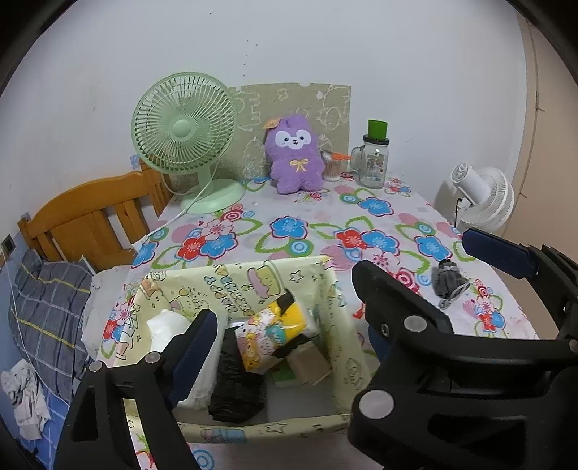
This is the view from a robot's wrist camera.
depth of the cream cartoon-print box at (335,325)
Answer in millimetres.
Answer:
174
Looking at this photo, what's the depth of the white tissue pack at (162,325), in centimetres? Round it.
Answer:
18
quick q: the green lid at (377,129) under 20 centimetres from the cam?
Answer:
no
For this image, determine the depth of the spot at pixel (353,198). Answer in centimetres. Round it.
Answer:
52
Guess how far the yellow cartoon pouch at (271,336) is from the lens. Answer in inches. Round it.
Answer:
7
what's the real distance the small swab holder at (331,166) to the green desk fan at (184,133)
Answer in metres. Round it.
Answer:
0.39
